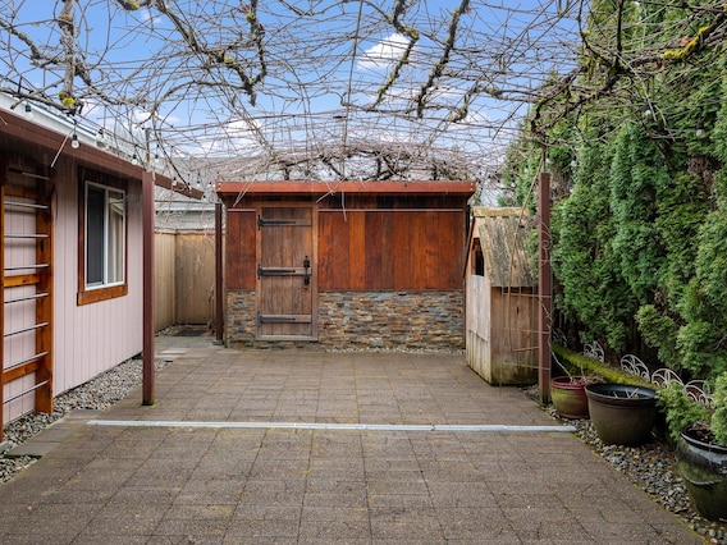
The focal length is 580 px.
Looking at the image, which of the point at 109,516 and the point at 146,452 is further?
the point at 146,452

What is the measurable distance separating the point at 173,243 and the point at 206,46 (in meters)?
7.55

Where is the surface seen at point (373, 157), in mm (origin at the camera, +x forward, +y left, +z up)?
(8148, -132, 1607)

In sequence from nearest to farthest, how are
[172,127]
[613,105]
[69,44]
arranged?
1. [69,44]
2. [613,105]
3. [172,127]

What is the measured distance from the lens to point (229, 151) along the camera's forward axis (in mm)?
5865

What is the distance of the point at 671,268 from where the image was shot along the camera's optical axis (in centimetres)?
416

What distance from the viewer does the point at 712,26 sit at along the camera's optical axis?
3083mm

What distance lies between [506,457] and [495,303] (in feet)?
8.00

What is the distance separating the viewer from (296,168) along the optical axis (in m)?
8.37

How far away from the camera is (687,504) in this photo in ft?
10.8

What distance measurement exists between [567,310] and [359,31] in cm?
369

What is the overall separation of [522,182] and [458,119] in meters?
2.57

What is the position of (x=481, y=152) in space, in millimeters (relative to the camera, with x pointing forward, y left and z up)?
(7437, -1506, 1525)

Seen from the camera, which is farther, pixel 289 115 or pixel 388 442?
pixel 289 115

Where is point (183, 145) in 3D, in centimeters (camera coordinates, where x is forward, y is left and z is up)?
(570, 178, 126)

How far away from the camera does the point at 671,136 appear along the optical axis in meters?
4.09

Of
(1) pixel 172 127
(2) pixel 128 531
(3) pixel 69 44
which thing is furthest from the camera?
(1) pixel 172 127

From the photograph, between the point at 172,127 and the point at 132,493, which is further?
the point at 172,127

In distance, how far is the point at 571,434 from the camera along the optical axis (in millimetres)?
4596

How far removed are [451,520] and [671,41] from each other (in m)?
3.06

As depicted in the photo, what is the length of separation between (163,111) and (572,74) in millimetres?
3119

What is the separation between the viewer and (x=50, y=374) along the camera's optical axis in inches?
194

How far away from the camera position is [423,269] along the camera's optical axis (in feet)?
28.3
